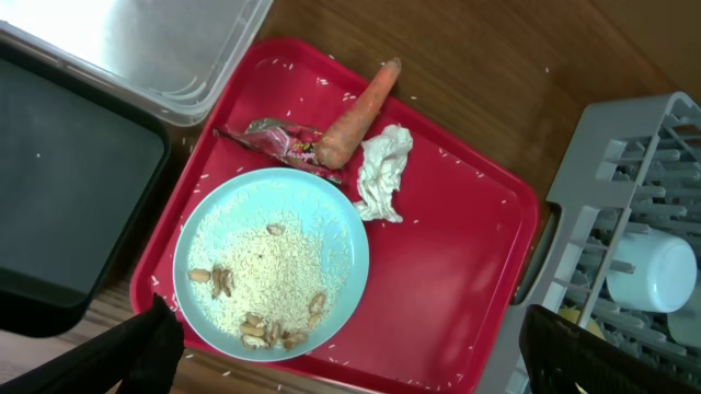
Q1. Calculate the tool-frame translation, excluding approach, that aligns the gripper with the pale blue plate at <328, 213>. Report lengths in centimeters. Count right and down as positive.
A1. (-2.3, 10.1)

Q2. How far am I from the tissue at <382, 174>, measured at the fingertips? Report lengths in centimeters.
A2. 27.4

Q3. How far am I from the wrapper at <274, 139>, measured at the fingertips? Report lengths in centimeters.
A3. 27.2

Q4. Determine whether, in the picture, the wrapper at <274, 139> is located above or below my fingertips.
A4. above

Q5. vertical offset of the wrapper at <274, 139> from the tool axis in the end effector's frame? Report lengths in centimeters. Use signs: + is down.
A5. 2.7

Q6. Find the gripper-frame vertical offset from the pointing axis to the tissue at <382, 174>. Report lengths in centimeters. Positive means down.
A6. 6.5

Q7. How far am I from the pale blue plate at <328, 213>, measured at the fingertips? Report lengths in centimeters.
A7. 26.8

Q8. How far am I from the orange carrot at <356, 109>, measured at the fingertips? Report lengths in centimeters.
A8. 27.6

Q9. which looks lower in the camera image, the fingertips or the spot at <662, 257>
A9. the fingertips

